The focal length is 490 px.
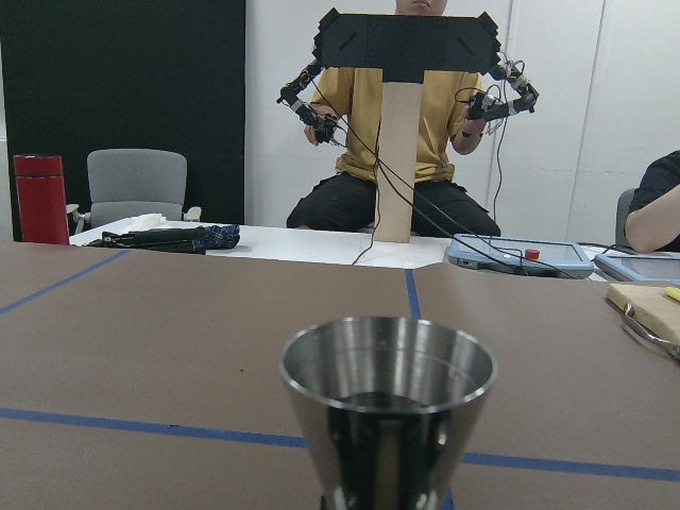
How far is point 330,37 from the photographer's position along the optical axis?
3.858 feet

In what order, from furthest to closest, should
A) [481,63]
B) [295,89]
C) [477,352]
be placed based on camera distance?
[295,89] > [481,63] > [477,352]

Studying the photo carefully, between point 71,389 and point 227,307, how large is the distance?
186mm

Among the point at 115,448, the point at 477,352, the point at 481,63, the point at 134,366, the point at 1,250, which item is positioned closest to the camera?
the point at 477,352

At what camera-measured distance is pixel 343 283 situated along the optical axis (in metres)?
0.612

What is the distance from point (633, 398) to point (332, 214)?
116.0cm

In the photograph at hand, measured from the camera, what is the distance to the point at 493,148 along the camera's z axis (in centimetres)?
246.0

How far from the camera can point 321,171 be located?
2540 mm

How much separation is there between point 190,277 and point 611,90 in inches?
95.77

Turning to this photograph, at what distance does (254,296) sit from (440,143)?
128.9 centimetres

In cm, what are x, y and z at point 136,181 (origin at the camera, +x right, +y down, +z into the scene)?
(-95.6, -36.0, 231.5)

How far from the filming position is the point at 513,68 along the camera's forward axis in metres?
1.183

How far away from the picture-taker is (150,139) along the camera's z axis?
93.77 inches

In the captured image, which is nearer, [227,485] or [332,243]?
[227,485]

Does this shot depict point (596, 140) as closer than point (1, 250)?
No

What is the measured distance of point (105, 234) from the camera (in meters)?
1.000

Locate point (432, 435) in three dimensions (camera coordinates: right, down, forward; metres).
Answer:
(0.035, 0.067, 0.185)

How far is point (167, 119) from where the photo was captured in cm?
236.0

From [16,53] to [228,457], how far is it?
2691 millimetres

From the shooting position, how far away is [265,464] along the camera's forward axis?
283 mm

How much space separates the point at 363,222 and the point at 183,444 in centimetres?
129.7

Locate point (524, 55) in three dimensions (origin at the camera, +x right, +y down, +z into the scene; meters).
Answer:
(0.870, -0.958, 2.337)

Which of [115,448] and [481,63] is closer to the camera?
[115,448]
